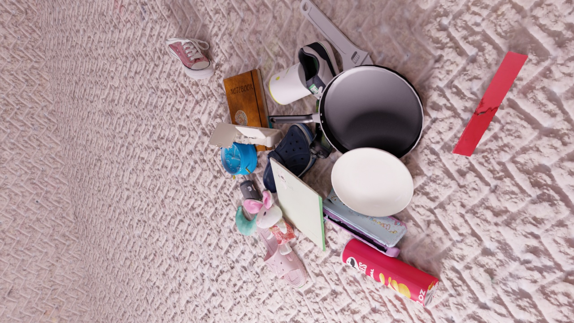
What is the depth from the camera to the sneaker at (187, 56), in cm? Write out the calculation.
Edges: (166, 45), (209, 45)
Actual size across the line of sight ≈ 13.3 cm
Apparent size = 209 - 166 = 43 px
Focal length ≈ 410 px
Depth = focal length * actual size / apparent size = 410 * 13.3 / 43 = 126.8 cm
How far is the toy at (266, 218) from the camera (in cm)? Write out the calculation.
Edges: (252, 199), (287, 254)
Actual size across the line of sight ≈ 18.8 cm
Apparent size = sqrt((287 - 252)^2 + (254 - 199)^2) = 65 px
Depth = focal length * actual size / apparent size = 410 * 18.8 / 65 = 118.6 cm
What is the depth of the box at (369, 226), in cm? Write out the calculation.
Edges: (322, 201), (400, 240)
Actual size across the line of sight ≈ 20.7 cm
Apparent size = sqrt((400 - 322)^2 + (240 - 201)^2) = 87 px
Depth = focal length * actual size / apparent size = 410 * 20.7 / 87 = 97.6 cm
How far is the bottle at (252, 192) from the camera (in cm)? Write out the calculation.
Edges: (241, 192), (260, 192)
Actual size across the line of sight ≈ 6.1 cm
Apparent size = 260 - 241 = 19 px
Depth = focal length * actual size / apparent size = 410 * 6.1 / 19 = 131.6 cm
